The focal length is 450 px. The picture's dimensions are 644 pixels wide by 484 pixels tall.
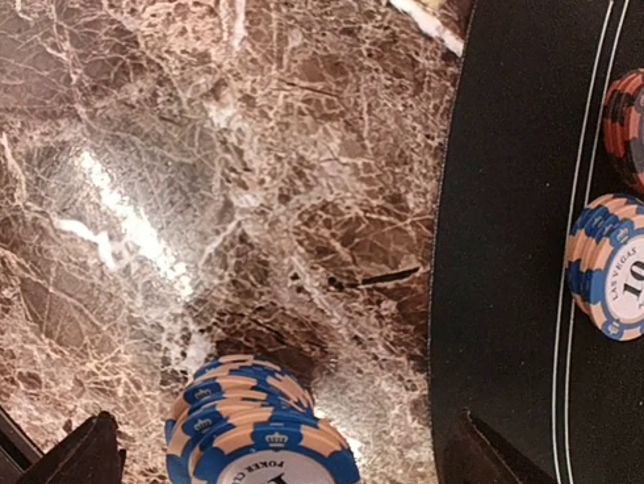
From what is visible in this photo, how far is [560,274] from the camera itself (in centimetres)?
13.0

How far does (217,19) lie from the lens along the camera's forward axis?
0.380 feet

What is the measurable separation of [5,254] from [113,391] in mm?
59

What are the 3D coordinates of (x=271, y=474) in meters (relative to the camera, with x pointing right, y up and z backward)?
(-0.010, -0.052, -0.091)

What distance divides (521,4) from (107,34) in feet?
0.42

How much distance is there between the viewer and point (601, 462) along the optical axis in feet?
0.47

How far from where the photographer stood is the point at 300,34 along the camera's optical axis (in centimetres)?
11.8

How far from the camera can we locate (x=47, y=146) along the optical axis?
0.393 feet

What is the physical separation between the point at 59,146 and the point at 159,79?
0.126ft

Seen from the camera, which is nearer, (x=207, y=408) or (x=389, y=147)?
(x=207, y=408)

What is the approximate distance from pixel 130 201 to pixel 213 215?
26 millimetres

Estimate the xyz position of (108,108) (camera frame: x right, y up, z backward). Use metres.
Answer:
(-0.063, 0.039, -0.119)

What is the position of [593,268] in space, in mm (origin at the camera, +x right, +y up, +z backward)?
(80, -9, -116)

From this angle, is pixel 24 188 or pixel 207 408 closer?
pixel 207 408

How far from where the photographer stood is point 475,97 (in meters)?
0.12

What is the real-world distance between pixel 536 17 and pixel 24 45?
0.16m

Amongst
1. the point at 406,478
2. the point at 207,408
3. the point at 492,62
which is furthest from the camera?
the point at 406,478

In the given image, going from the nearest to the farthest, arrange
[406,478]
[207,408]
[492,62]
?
[207,408] → [492,62] → [406,478]

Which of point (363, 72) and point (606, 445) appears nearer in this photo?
point (363, 72)

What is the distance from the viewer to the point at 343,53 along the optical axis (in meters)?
0.12

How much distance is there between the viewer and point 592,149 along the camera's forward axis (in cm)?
12.4

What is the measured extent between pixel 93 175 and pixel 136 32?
45 mm

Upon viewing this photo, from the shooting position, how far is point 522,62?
0.12 metres
